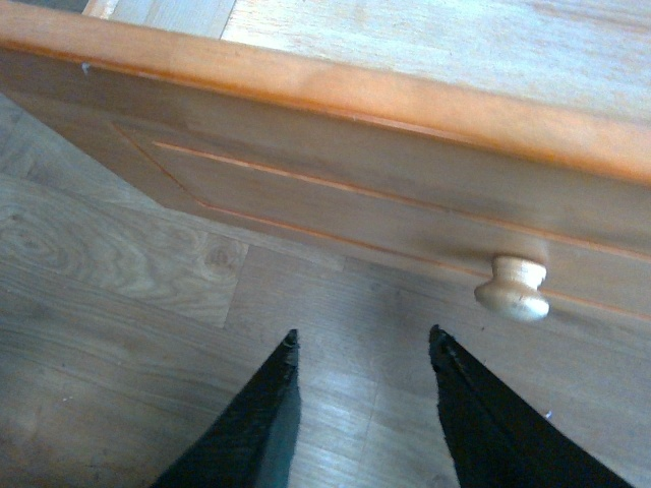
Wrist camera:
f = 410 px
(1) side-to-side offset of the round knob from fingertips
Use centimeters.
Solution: right 5.8
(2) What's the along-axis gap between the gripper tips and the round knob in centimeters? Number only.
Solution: 4.0
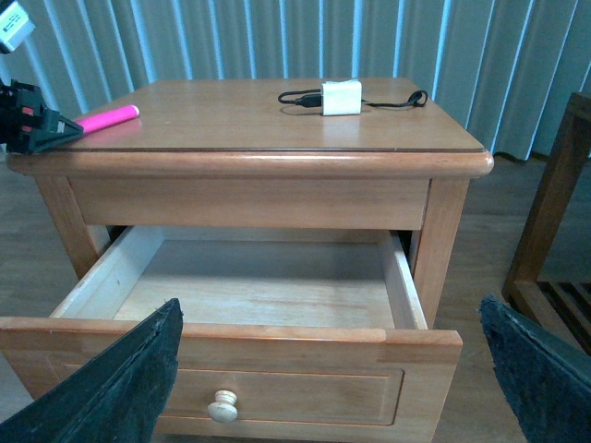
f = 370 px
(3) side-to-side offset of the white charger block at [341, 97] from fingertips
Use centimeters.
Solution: right 4.5
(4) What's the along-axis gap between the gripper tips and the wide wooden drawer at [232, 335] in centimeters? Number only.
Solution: 12.6
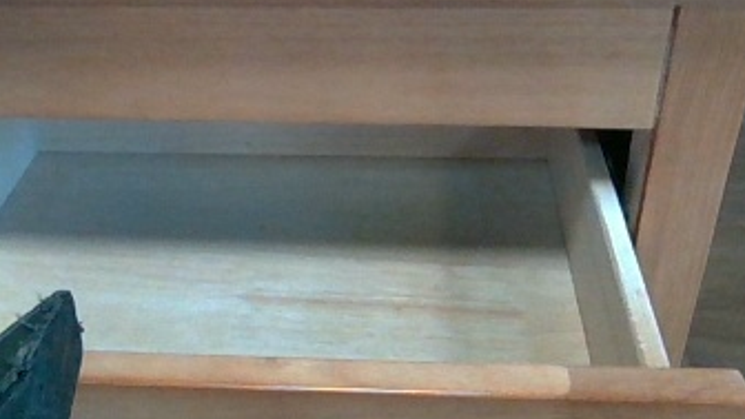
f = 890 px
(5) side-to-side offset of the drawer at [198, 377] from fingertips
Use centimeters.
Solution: left 5.8
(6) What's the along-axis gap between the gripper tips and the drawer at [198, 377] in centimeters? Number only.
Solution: 12.7
